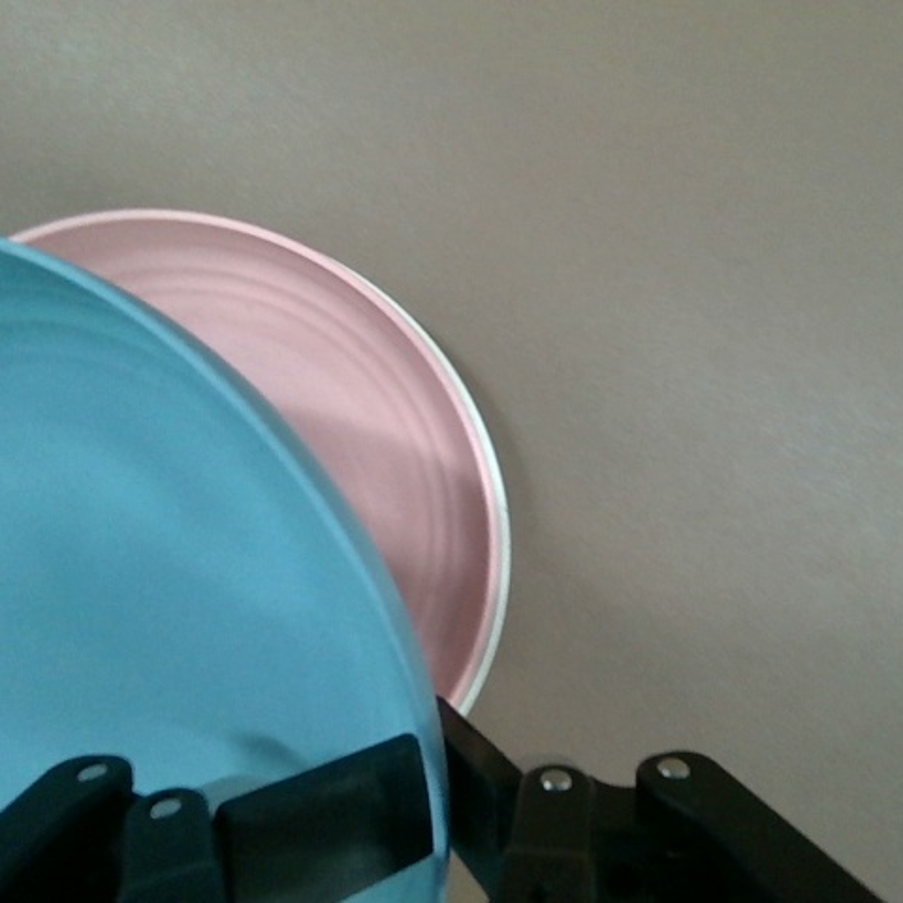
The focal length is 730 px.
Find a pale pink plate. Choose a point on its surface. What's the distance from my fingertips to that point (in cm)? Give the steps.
Where the fingertips would meet: pixel (438, 719), depth ≈ 16.4 cm
Pale pink plate: pixel (316, 337), depth ≈ 22.4 cm
Ahead = object depth - fingertip depth = 22.4 - 16.4 = 6.0 cm
Right of the fingertips ≈ -4.1 cm
Down from the fingertips ≈ -9.6 cm
Distance = √(ahead² + right² + down²) = √(6.0² + (-4.1)² + (-9.6)²) = 12.0 cm
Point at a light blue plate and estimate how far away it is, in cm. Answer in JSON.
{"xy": [128, 572], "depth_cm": 15.3}
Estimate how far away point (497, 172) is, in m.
0.236
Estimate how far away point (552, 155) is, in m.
0.235
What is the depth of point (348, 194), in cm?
23.9
